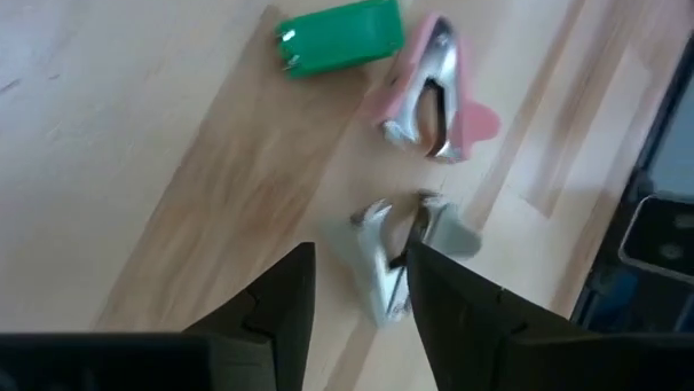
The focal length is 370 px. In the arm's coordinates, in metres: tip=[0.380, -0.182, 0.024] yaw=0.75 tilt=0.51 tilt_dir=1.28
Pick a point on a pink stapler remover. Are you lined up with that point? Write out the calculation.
Pink stapler remover: pixel (427, 69)
Going straight down, the gripper lands at: (316, 234)
Error right in the picture ≈ 0.035 m
Error up in the picture ≈ 0.061 m
Picture right, in the arm's axes = (cos(yaw), sin(yaw)) = (cos(0.75), sin(0.75)) = (0.732, 0.682)
Picture up, in the arm's axes = (-sin(yaw), cos(yaw)) = (-0.682, 0.732)
Move = error right × picture right + error up × picture up = 0.035 × (0.732, 0.682) + 0.061 × (-0.682, 0.732) = (-0.016, 0.069) m
New position = tip + move = (0.380, -0.182) + (-0.016, 0.069) = (0.364, -0.113) m
Length of the move = √((-0.016)² + 0.069²) = 0.071 m
Lined up (within 0.02 m)? 0.071 ≥ 0.02, so no
